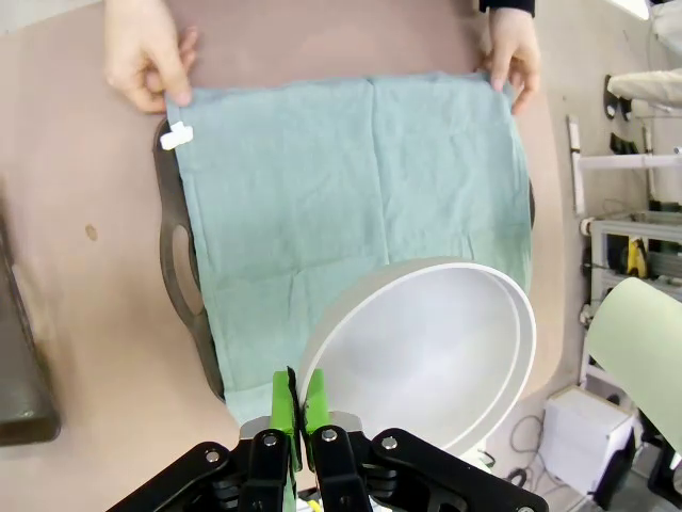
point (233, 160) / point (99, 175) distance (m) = 0.133
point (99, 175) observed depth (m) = 0.314
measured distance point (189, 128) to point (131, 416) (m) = 0.300
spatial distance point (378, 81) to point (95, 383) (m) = 0.427
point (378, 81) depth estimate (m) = 0.359
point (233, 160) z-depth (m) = 0.342
